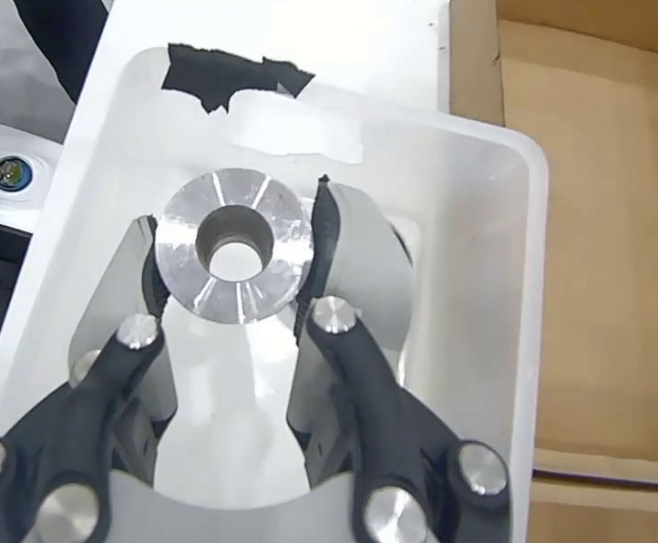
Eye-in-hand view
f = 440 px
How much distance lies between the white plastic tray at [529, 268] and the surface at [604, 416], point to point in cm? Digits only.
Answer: 15.1
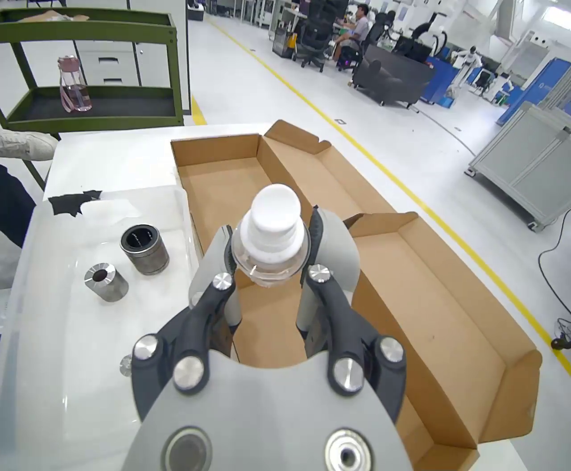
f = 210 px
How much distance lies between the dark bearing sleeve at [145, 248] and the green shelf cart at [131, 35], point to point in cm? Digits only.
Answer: 75.7
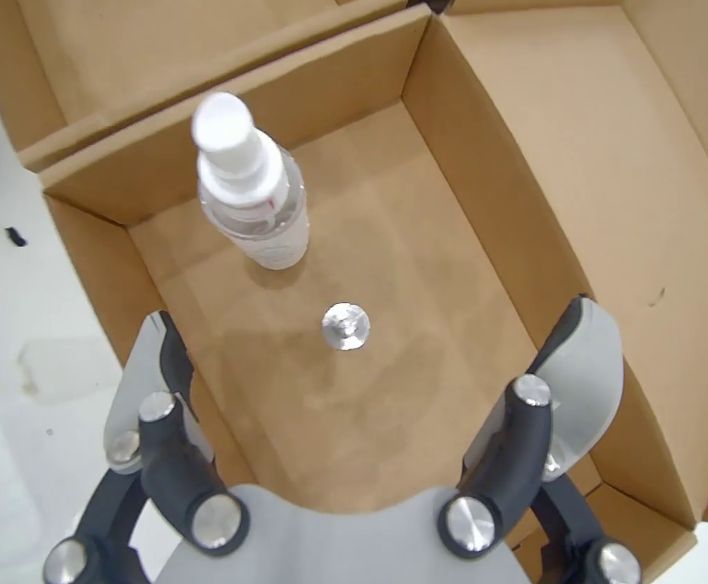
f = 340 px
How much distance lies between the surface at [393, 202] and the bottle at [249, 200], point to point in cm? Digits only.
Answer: 13.6
